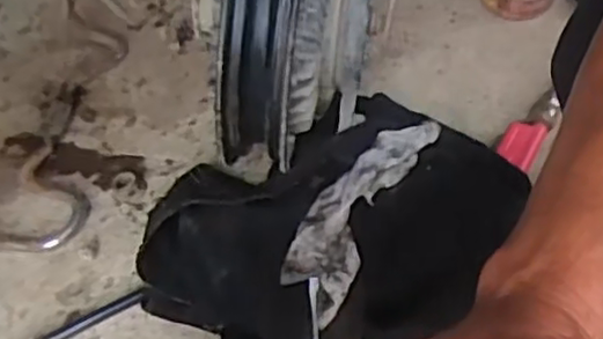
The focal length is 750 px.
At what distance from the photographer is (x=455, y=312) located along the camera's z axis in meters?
0.549

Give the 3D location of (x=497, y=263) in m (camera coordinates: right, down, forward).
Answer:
(0.075, 0.036, 0.286)

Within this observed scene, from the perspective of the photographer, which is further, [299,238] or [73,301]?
[73,301]

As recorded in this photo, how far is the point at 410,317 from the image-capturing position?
548 millimetres

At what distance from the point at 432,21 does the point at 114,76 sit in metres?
0.329

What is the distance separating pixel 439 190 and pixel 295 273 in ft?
0.427

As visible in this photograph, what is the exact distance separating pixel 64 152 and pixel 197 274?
23.4 cm

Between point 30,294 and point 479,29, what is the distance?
47.8 cm

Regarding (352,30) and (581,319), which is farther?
(352,30)

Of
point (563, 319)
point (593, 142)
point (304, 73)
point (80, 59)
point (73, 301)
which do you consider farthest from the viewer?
point (80, 59)

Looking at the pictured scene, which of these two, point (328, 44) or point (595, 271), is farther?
point (328, 44)

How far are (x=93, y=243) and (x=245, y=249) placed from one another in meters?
0.165

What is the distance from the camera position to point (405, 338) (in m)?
0.545

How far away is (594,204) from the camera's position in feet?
0.866

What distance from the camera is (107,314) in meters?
0.657

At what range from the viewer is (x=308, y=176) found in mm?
646

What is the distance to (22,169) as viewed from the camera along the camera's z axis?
747 millimetres

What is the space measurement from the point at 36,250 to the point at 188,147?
151 millimetres

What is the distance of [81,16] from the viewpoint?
32.40 inches

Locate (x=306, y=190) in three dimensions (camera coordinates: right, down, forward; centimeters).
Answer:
(0.6, 1.6, 63.9)

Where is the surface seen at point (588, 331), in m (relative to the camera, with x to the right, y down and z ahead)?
(0.098, 0.056, 0.250)

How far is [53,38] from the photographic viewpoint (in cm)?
83.2

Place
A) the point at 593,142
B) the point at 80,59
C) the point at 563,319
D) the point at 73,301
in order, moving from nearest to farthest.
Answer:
the point at 563,319 < the point at 593,142 < the point at 73,301 < the point at 80,59
